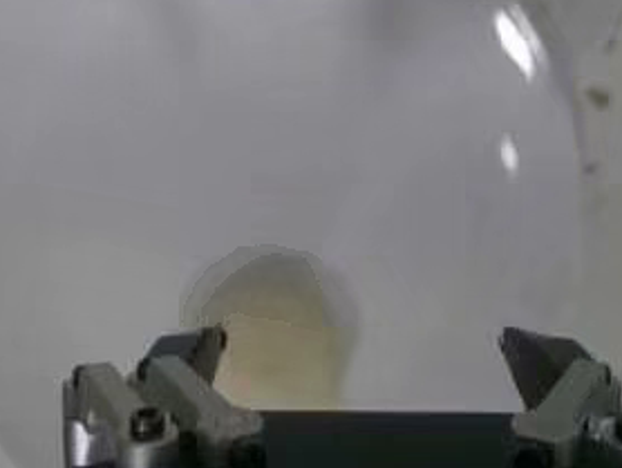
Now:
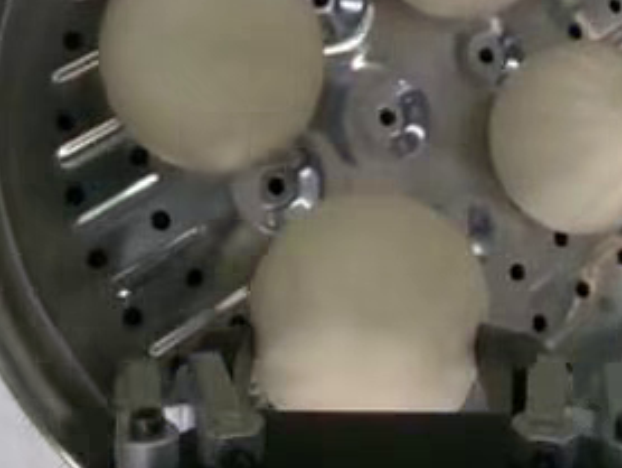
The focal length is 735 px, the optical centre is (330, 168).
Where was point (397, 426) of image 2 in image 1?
on the gripper
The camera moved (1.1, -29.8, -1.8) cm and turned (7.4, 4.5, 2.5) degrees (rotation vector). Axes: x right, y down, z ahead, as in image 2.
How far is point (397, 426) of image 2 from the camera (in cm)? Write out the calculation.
Same point in image 1: it moves with the camera, so can't triangulate
Estimated depth: about 16.2 cm
